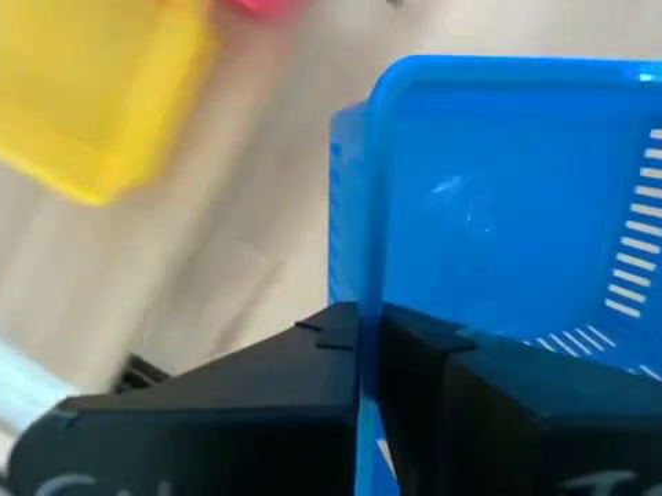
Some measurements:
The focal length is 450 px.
Query: How do the surface at [240, 142] and the surface at [651, 306] compare, which is closer to the camera? Reply in plain English.
Result: That's the surface at [651, 306].
Query: What's the z-distance of the surface at [523, 223] from the camera? Reply in plain English.
Result: It's about 0.176 meters away.
Query: Let me know the depth of the surface at [557, 318]. Reply in plain English.
Result: 0.189 meters, roughly.
Query: Depth to the surface at [650, 310], please. Reply in plain English.
Result: It's roughly 0.176 meters from the lens.
Query: How long would a straight line from the surface at [2, 357] to the surface at [240, 142] be? Reply in plain English.
Result: Around 0.202 meters, point to point.
Query: how far apart the surface at [319, 131] and the surface at [650, 310]
Reply in plain English.
Result: 0.290 meters
Query: Say the depth of the surface at [2, 357]. Reply in plain English.
Result: Around 0.273 meters.
